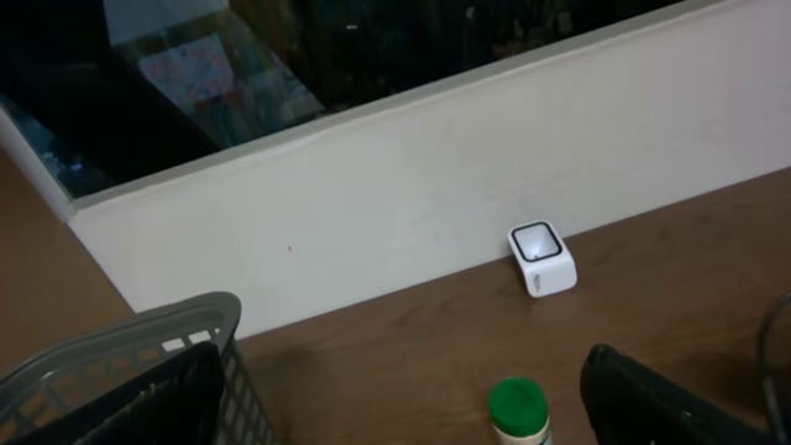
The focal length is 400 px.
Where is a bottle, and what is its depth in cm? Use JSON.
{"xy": [517, 401], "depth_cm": 45.5}
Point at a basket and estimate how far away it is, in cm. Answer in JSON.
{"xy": [87, 366], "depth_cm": 47.7}
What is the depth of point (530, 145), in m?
0.742
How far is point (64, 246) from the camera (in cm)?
68.8
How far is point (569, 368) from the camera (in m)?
0.570
